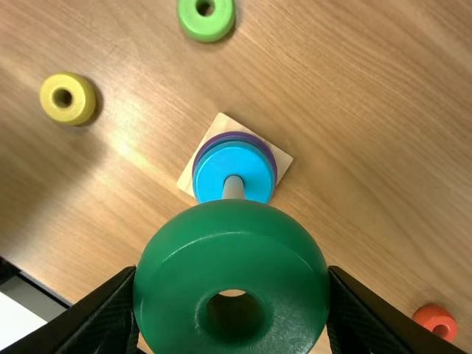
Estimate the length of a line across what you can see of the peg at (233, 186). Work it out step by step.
Physical span ≈ 1.3 cm
Endpoints: (224, 186), (244, 187)
Span in the image = √((244 - 224)² + (187 - 186)²) = 20 px
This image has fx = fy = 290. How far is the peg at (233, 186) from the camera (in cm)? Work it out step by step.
Depth = focal length × physical span / span in the image = 290 × 1.3 / 20 = 18.9 cm
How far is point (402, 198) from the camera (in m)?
0.302
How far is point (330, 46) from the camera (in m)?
0.275
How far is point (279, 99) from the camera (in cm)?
28.4
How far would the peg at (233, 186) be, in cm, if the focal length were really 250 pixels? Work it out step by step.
Depth = focal length × physical span / span in the image = 250 × 1.3 / 20 = 16.2 cm
